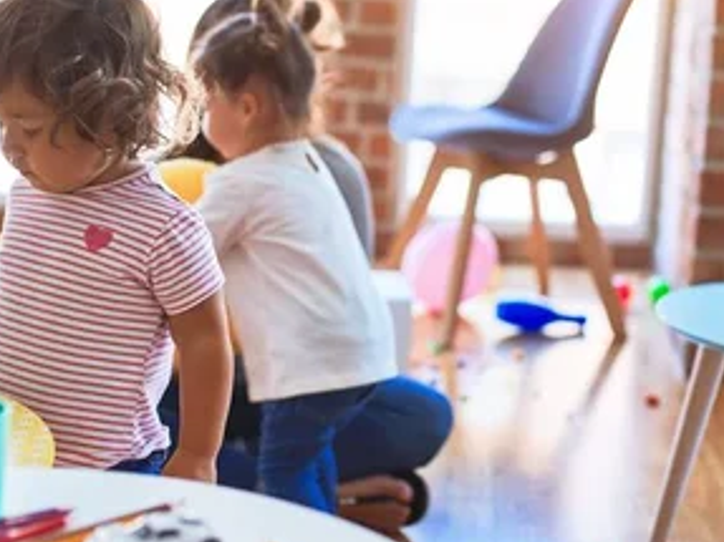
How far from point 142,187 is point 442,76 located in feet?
8.81

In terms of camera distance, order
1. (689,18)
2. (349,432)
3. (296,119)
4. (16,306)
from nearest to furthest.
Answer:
1. (16,306)
2. (296,119)
3. (349,432)
4. (689,18)

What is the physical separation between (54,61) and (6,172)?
2960mm

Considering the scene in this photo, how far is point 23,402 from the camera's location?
1.35 m

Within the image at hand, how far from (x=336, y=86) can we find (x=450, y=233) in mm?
655

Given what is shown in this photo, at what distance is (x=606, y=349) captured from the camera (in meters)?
3.21

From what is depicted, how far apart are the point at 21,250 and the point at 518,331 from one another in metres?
2.08

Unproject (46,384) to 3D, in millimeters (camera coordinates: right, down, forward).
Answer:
(-299, 107, 1345)

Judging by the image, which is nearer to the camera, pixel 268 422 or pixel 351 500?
pixel 268 422

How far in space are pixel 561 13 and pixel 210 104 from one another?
1.79 meters

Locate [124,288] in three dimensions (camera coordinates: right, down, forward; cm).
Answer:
(-22, 2, 134)

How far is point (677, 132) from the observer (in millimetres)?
3583

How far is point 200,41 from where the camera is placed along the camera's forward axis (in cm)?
184

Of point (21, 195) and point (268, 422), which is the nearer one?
point (21, 195)

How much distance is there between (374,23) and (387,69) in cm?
13

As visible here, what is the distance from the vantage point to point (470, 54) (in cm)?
395

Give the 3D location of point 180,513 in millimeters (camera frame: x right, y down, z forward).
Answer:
(-114, 152, 892)

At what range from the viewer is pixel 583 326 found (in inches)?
132

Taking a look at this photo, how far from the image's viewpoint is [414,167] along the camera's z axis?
3.98 metres

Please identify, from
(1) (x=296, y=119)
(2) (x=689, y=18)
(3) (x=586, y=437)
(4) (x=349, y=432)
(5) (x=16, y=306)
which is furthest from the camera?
(2) (x=689, y=18)

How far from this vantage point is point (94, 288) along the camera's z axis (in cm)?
134

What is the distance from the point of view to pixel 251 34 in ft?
5.86

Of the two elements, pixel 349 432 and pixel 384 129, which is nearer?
pixel 349 432
